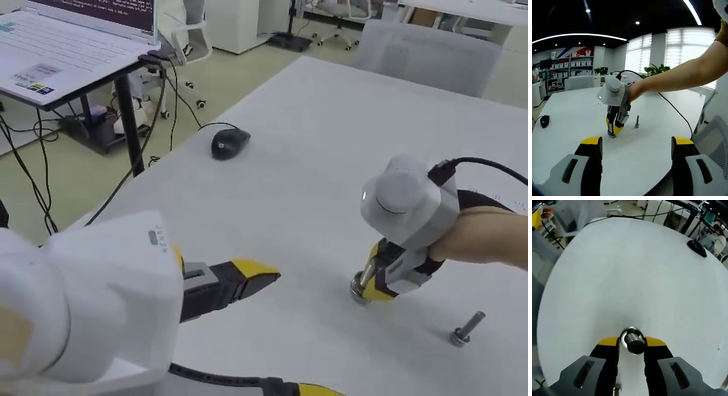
1. If you measured from the camera, would the table near (638, 277) or the spot at pixel (615, 339) be closer?
The spot at pixel (615, 339)
2. Camera-to-spot at pixel (636, 281) range? [mm]
170 mm
3. I'm trying to figure out if the spot at pixel (638, 318) or the spot at pixel (685, 278) is closer to the camera. Which?
The spot at pixel (638, 318)
4. What's the depth of the spot at pixel (575, 293) in this frame? [mm]
152 mm
5. Distance of the spot at pixel (575, 293) relative to the table near (638, 277)? [mm]
133 mm
